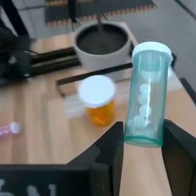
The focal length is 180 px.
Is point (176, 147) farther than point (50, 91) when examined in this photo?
No

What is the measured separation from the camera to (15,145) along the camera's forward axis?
1.393ft

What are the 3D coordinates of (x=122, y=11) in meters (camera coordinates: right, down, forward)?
(0.318, -1.126, 2.252)

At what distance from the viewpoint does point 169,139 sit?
81 millimetres

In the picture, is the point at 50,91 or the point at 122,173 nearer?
the point at 122,173

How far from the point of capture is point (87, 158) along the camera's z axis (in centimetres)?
6.4

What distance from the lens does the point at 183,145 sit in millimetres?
68

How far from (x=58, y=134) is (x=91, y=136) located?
0.194 m

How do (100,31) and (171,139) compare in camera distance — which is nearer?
(171,139)

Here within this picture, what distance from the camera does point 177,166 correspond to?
2.83 inches

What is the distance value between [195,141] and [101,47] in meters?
0.359

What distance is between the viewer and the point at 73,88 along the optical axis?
0.507 m

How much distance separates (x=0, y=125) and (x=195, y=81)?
1508 mm

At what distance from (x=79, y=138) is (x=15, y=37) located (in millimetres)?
358

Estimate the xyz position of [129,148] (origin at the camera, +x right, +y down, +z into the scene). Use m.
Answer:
(0.044, 0.069, 0.235)

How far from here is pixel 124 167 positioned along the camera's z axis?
22.2 cm

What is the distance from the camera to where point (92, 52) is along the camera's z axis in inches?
15.61
